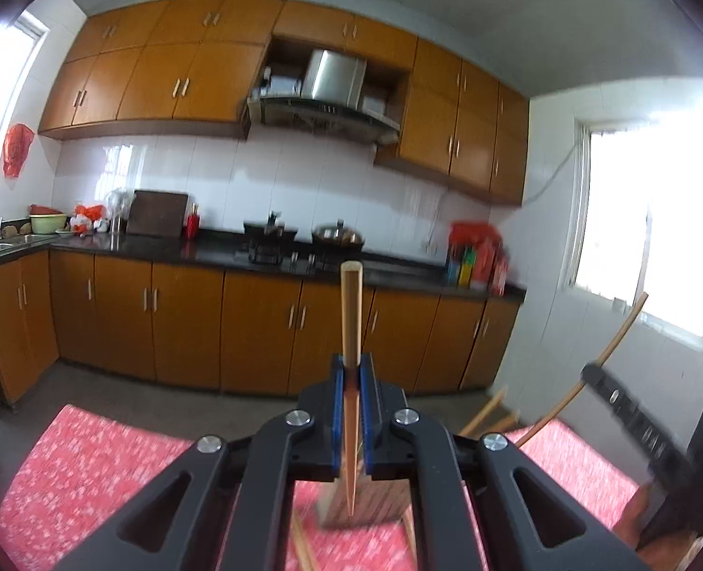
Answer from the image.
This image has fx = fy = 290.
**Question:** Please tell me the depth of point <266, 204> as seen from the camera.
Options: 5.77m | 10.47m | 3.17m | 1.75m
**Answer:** 1.75m

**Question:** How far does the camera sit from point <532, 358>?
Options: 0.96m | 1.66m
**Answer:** 1.66m

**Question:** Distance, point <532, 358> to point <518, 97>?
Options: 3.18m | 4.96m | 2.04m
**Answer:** 2.04m

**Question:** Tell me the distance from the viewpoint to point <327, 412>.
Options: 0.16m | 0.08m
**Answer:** 0.08m

